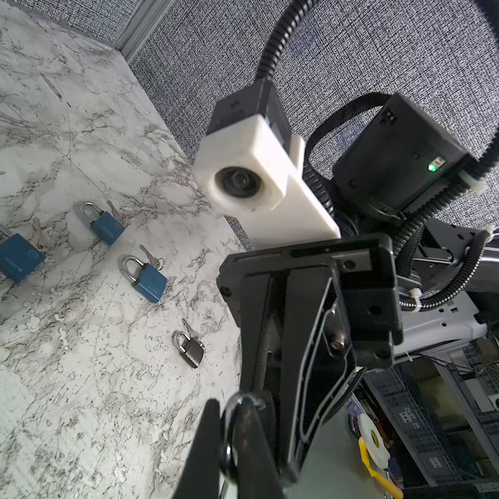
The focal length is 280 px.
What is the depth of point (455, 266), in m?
0.251
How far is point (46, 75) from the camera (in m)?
0.439
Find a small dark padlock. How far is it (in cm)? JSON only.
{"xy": [190, 347], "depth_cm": 40.4}
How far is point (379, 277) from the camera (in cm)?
14.6
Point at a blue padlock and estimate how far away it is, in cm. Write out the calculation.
Location: (104, 226)
Endpoints: (82, 202), (118, 237)
Span in the image = sqrt((118 - 82)**2 + (237 - 202)**2) = 50 px
Real span ~ 6.7 cm
Distance = focal length * real span / span in the image = 280 * 6.7 / 50 = 37.5 cm
